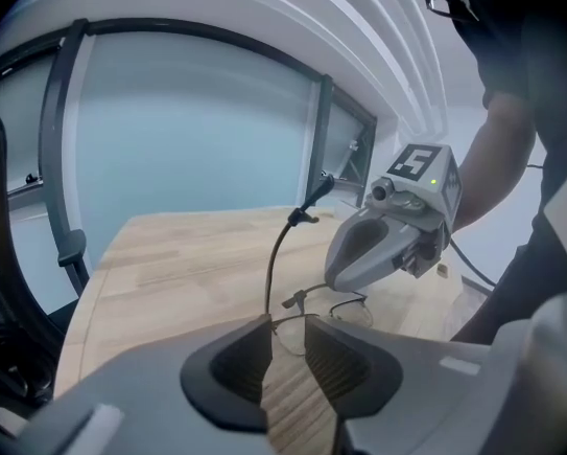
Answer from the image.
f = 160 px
Operator: What's the camera depth reading for the spot at pixel (269, 191)?
Robot: That's 1224 mm.
Operator: Judging from the image, how far is the spot at pixel (148, 232) from the spot at pixel (276, 360)?
Robot: It comes to 434 mm.
Operator: For this image, determine the depth of the spot at pixel (275, 275).
Robot: The spot at pixel (275, 275) sits about 249 mm away.
Operator: which one is more distant the spot at pixel (400, 289) or the spot at pixel (148, 232)
Robot: The spot at pixel (148, 232), I'd say.
